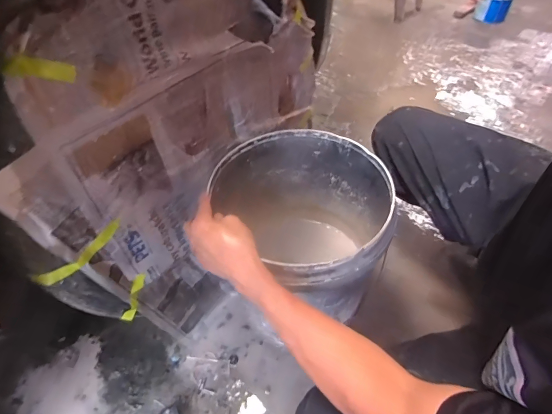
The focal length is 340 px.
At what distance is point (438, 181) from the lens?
636mm

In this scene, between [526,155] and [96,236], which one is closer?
[96,236]

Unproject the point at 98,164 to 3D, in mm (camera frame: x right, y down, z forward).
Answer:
(-224, -53, 432)

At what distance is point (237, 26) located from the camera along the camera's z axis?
0.533 meters

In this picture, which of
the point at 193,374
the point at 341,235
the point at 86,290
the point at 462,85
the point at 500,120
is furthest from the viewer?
the point at 462,85

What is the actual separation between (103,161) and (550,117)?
4.770ft

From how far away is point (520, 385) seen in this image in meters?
0.246

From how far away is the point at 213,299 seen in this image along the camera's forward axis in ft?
2.618

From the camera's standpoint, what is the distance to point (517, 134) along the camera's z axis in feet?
3.764

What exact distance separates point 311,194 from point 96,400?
607 mm

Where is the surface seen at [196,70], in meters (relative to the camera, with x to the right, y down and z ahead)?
(-0.115, -0.199, 0.500)

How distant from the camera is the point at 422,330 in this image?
2.538 feet

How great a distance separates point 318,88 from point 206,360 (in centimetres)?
107.9

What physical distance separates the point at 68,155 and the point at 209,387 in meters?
0.533

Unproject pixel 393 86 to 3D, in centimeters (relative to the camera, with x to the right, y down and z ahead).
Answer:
(48.9, -50.2, 142.9)

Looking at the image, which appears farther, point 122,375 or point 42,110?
point 122,375

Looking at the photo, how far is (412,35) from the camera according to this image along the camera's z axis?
1.663 meters

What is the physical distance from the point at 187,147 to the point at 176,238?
0.533ft

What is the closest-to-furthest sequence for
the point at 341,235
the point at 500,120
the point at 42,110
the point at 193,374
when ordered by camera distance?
the point at 42,110 < the point at 193,374 < the point at 341,235 < the point at 500,120

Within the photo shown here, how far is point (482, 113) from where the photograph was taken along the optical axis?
4.053ft

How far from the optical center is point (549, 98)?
1.286 m

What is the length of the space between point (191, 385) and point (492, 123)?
1.247 meters
